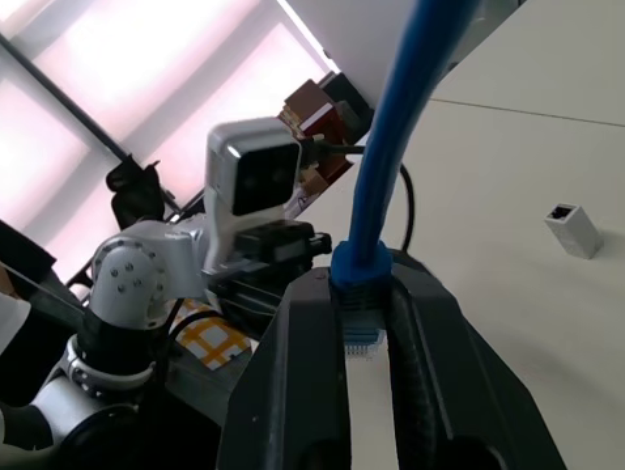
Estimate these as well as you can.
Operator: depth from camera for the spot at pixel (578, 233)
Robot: Around 31.8 cm.
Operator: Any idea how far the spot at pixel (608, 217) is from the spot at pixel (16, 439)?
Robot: Around 42.1 cm, point to point.
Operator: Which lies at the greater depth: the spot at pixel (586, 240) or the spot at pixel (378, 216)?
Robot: My answer is the spot at pixel (586, 240).
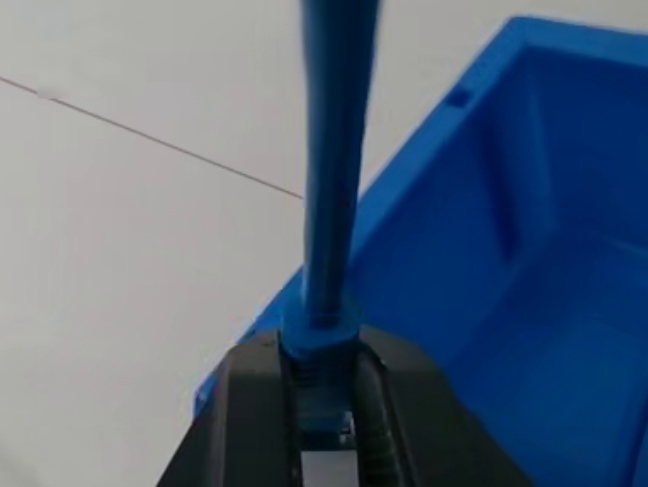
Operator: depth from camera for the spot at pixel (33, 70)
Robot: Around 49.0 cm.
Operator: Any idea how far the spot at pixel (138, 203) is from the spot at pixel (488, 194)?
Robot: Around 20.7 cm, point to point.
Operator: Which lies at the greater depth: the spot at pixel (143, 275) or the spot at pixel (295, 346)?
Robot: My answer is the spot at pixel (143, 275).
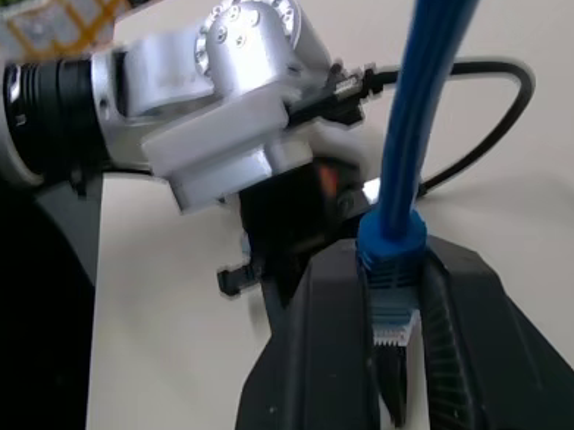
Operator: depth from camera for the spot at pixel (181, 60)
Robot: Around 27.0 cm.
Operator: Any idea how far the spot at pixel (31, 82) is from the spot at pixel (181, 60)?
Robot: Around 7.4 cm, point to point.
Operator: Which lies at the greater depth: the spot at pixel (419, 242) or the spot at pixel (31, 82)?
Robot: My answer is the spot at pixel (31, 82).
